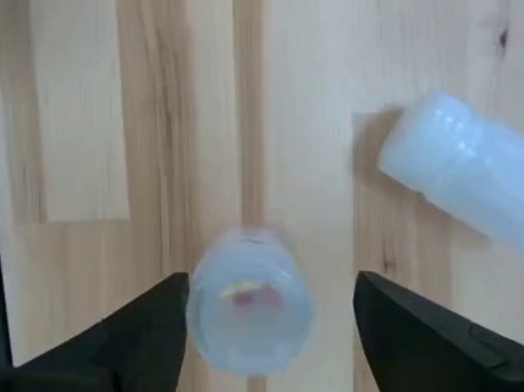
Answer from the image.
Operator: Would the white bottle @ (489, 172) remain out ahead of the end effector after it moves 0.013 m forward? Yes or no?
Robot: yes
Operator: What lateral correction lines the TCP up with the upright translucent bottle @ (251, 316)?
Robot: left 0.007 m
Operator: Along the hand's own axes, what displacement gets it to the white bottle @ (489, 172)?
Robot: right 0.069 m, then up 0.027 m, then forward 0.025 m
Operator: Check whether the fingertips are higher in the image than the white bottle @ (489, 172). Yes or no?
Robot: no
